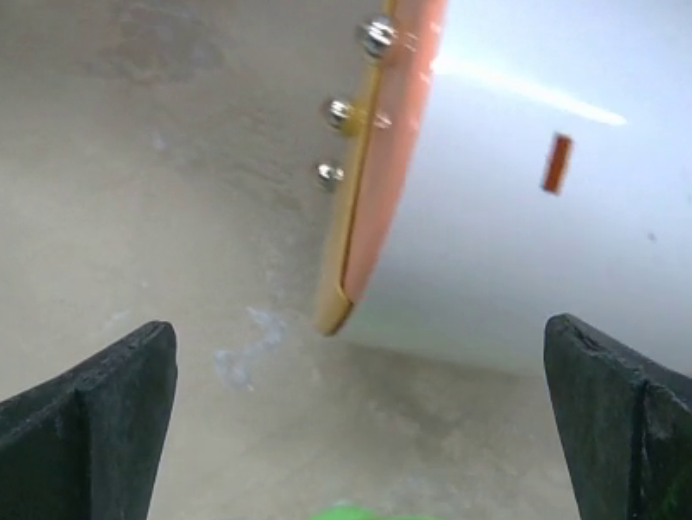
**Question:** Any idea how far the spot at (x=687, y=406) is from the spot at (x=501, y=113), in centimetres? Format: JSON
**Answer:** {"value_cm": 17.8}

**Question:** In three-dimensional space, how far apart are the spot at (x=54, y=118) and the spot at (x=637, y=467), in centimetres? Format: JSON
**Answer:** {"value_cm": 47.6}

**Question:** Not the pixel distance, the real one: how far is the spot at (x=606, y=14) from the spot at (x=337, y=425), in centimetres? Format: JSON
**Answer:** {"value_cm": 29.9}

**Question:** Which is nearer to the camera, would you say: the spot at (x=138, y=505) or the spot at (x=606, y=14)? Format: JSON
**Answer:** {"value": "spot at (x=138, y=505)"}

